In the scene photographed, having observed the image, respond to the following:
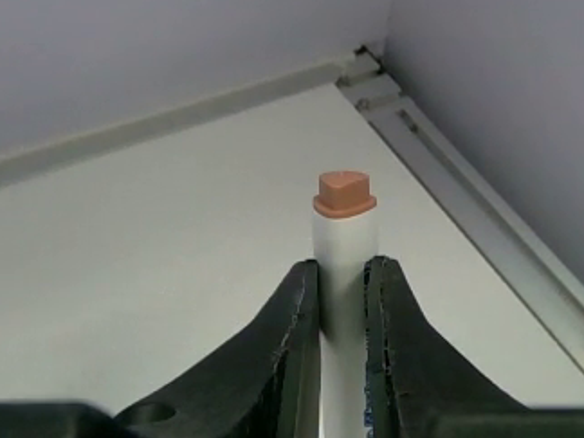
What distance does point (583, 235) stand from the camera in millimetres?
426

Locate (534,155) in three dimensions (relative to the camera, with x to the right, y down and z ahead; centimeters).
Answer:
(15.7, -4.1, 44.6)

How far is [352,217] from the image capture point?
0.14 meters

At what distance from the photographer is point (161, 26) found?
0.47 meters

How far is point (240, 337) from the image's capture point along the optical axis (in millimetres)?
105

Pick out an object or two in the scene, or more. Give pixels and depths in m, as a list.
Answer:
- white pen (343, 233): 0.140 m
- metal rail (514, 246): 0.447 m

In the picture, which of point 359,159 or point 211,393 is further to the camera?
point 359,159

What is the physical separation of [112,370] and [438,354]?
30.0 centimetres

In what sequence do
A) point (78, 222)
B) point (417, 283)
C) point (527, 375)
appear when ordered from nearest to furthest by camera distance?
point (527, 375) < point (417, 283) < point (78, 222)

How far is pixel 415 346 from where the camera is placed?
97mm

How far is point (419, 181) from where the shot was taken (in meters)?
0.47

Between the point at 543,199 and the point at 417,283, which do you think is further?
the point at 543,199

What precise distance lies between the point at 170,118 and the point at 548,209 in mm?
264

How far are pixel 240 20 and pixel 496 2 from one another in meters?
0.17

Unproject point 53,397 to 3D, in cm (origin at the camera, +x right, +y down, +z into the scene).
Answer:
(-11.3, 8.5, 35.9)

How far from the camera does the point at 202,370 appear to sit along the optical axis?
9.4 centimetres

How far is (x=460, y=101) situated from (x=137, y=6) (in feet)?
0.75

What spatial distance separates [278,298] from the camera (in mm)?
125
